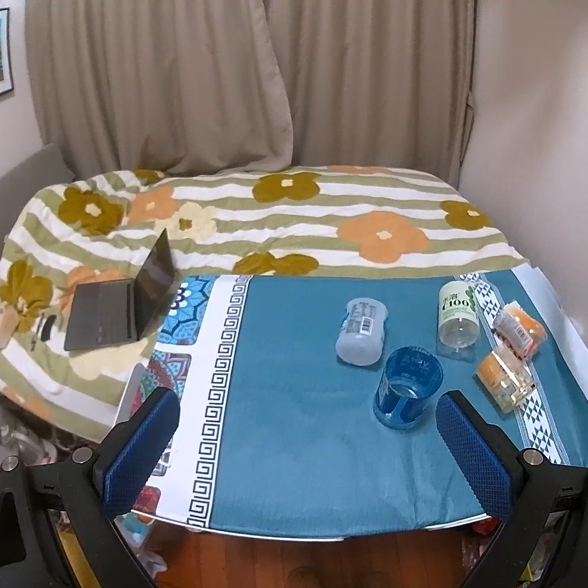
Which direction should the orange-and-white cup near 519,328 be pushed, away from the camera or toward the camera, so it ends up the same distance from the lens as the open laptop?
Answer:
Away from the camera
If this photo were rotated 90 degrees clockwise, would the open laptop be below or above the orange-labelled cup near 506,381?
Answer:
Above
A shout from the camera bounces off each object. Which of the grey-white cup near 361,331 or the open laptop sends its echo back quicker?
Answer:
The grey-white cup
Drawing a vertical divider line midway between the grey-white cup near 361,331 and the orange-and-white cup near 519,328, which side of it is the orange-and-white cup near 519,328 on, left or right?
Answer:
Right
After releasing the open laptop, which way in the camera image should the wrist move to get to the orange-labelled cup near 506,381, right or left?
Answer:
Right
